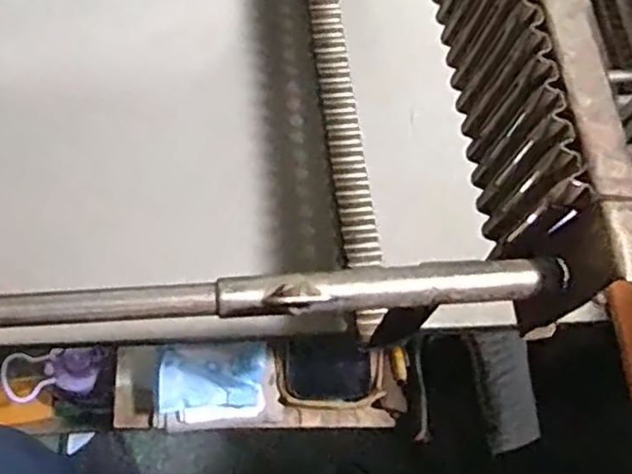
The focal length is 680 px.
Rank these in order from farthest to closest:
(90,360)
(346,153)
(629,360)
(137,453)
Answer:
(137,453) > (90,360) > (346,153) > (629,360)

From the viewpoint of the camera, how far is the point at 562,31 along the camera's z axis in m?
0.28

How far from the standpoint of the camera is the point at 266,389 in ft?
2.15

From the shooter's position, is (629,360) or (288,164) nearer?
(629,360)

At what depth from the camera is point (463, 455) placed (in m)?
0.93

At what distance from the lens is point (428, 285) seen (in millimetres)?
263

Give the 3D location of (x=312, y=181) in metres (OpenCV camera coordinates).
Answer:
(-0.003, -0.040, 0.493)

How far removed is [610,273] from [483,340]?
47.4cm

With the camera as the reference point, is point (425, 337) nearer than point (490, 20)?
No

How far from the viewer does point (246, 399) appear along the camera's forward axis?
2.026 feet

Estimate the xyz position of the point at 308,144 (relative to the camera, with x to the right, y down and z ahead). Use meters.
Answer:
(-0.006, -0.068, 0.503)

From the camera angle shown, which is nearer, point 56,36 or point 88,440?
point 56,36

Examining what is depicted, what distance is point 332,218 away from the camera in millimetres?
482

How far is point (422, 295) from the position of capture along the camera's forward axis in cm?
26.3

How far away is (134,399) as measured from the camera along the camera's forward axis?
0.67 meters

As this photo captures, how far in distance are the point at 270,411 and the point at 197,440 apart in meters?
0.60

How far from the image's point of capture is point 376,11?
56.2cm

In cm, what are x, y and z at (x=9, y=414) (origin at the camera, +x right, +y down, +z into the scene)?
(-41.8, 24.2, 88.5)

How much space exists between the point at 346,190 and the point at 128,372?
331 millimetres

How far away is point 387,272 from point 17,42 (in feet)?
1.28

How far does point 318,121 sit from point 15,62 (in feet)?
0.78

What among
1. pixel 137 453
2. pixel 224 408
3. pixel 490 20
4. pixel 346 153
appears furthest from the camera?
pixel 137 453

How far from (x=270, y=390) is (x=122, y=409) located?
155mm
